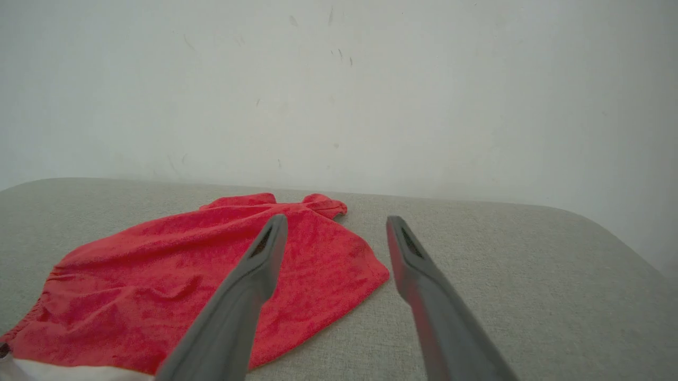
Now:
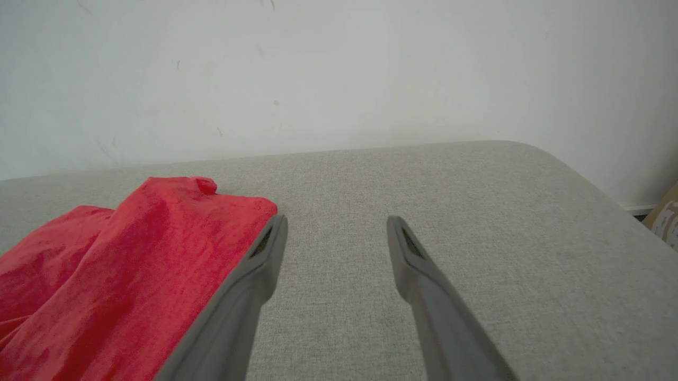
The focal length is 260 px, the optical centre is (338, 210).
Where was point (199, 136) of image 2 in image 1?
[260, 165]
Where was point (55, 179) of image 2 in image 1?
[132, 185]
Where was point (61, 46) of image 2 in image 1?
[160, 72]
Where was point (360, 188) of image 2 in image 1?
[418, 236]
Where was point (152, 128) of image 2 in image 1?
[221, 152]
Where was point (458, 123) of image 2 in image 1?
[507, 185]
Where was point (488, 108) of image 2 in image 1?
[538, 175]
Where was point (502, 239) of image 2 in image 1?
[566, 309]
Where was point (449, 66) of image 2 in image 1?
[505, 132]
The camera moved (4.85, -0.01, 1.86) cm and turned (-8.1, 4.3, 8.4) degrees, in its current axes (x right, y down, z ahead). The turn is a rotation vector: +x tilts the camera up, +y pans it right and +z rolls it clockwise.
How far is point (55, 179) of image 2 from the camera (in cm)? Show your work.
In image 1: (132, 185)
Lens distortion: too large to triangulate
Depth by eye ≈ 38.1 cm
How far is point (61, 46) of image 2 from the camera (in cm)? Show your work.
In image 1: (160, 72)
Lens distortion: too large to triangulate
Depth by eye ≈ 40.9 cm
